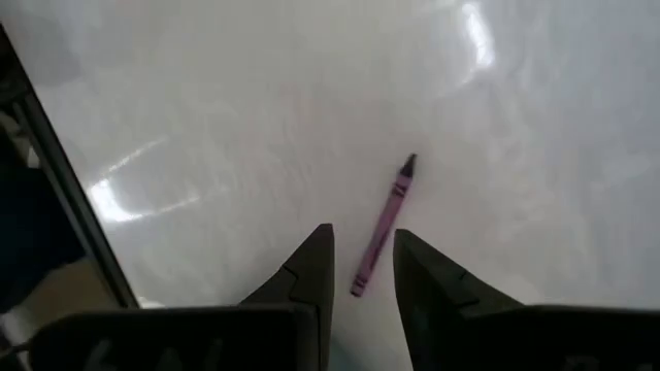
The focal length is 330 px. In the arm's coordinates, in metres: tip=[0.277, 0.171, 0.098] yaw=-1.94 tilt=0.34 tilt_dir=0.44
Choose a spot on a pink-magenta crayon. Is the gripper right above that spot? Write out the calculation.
Pink-magenta crayon: at (404, 178)
Where the gripper would land: (389, 200)
Error right in the image ≈ 0.008 m
Error up in the image ≈ 0.013 m
Image right, in the arm's axes = (cos(yaw), sin(yaw)) = (cos(-1.94), sin(-1.94)) = (-0.361, -0.933)
Image up, in the arm's axes = (-sin(yaw), cos(yaw)) = (0.933, -0.361)
Move = error right * image right + error up * image up = 0.008 * (-0.361, -0.933) + 0.013 * (0.933, -0.361) = (0.009, -0.012) m
New position = tip + move = (0.277, 0.171) + (0.009, -0.012) = (0.286, 0.159) m
Distance to move = sqrt(0.009^2 + (-0.012)^2) = 0.015 m
Lined up (within 0.02 m)? 0.015 < 0.02, so yes
